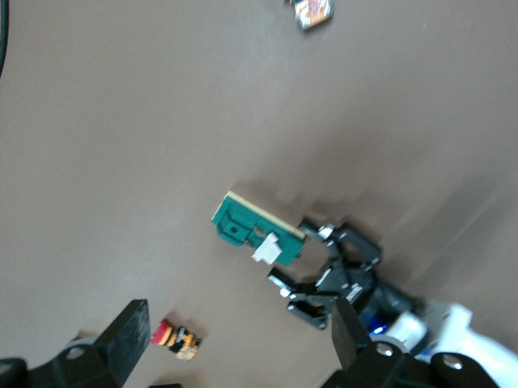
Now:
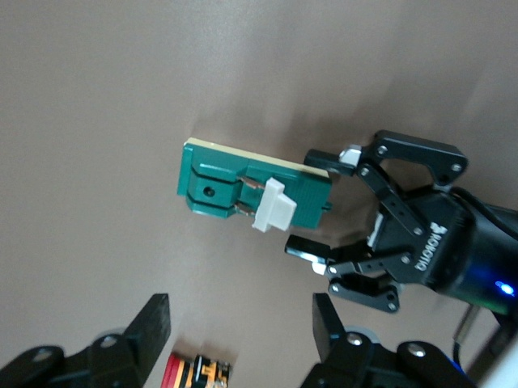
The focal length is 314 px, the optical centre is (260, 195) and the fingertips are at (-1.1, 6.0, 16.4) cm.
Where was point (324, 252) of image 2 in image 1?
[290, 284]
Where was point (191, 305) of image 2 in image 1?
[188, 291]
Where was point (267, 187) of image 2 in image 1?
[268, 237]
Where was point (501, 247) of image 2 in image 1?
[381, 308]
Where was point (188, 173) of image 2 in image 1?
[223, 212]
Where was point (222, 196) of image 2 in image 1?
[241, 234]
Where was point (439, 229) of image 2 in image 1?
[357, 288]
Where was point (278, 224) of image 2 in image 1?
[268, 259]
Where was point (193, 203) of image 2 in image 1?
[221, 233]
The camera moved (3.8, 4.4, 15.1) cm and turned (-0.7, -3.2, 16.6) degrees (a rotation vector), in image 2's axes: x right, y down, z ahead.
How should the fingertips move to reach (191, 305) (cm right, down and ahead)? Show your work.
In image 1: (188, 291)
Lens distortion: small
Corrected for the turn = (188, 291) rotated by (0.7, 3.2, -16.6) degrees = (236, 300)
Parallax in x = 236 - 191 = 45 px
Pixels from centre = 236 - 260 = -24 px
Depth = (focal length · move right - pixels from centre · move ahead) / parallax = (314 · 3.8 - (-24) · 15.1) / 45 = (1193.2 - (-362.4)) / 45 = 1555.6 / 45 = 34.6 cm
Right of the camera ≈ -7.7 cm
Down from the camera ≈ 12.3 cm
From the fingertips = (right, down, depth) - fingertips = (-7.7, 12.3, 34.6) - (-1.1, 6.0, 16.4) = (-6.6, 6.3, 18.2) cm
Between the fingers? no
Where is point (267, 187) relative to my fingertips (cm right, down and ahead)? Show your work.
In image 1: (268, 237)
Lens distortion: small
Corrected for the turn = (268, 237) rotated by (0.7, 3.2, -16.6) degrees = (296, 227)
Parallax in y = 227 - 187 = 40 px
Pixels from centre = 227 - 195 = 32 px
Depth = (focal length · move down - pixels from centre · move ahead) / parallax = (314 · 4.4 - 32 · 15.1) / 40 = (1381.6 - 483.2) / 40 = 898.4 / 40 = 22.5 cm
Right of the camera = (x - centre x) · depth / focal length = (267 - 260) · 22.5 / 314 = 0.5 cm
Down from the camera = (y - centre y) · depth / focal length = (187 - 195) · 22.5 / 314 = -0.6 cm
From the fingertips = (right, down, depth) - fingertips = (0.5, -0.6, 22.5) - (-1.1, 6.0, 16.4) = (1.6, -6.6, 6.1) cm
Between the fingers? no
